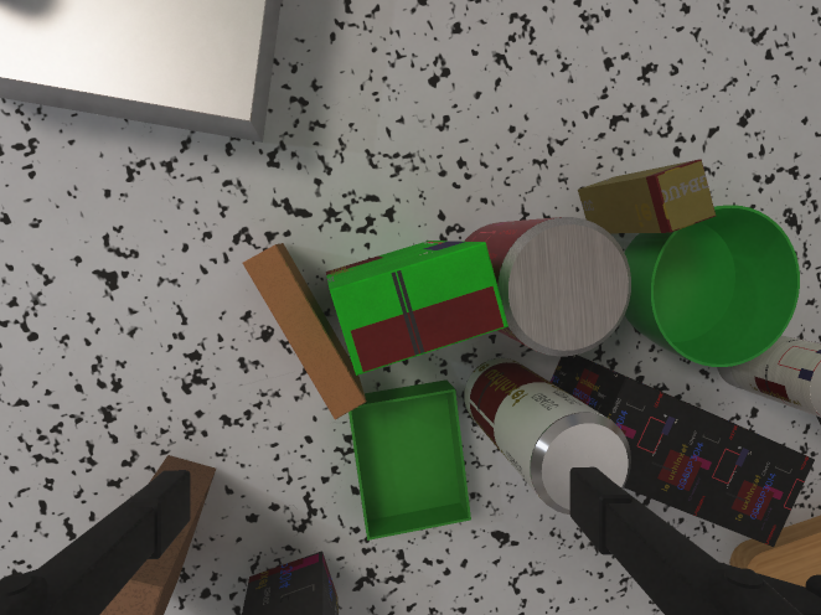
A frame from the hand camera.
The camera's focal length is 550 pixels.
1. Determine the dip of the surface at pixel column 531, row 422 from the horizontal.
90 deg
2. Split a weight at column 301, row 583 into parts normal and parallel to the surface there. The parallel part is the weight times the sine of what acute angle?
90 deg
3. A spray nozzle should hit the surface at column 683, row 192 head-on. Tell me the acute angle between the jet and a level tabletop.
90 deg
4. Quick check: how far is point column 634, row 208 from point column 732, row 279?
0.140 meters
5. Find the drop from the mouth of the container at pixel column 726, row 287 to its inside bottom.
0.049 meters
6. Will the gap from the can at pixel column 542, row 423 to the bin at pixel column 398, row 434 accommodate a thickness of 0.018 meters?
nope
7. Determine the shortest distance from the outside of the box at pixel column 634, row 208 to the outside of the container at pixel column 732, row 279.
0.008 meters
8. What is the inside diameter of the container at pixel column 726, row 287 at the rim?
0.103 meters
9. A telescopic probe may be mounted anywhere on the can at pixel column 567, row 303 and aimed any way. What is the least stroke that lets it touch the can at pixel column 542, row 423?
0.023 meters
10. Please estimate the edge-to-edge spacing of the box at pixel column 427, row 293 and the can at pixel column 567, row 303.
0.006 meters
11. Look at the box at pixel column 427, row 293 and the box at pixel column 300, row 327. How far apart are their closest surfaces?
0.006 meters
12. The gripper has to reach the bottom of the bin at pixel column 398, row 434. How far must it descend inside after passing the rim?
0.023 meters
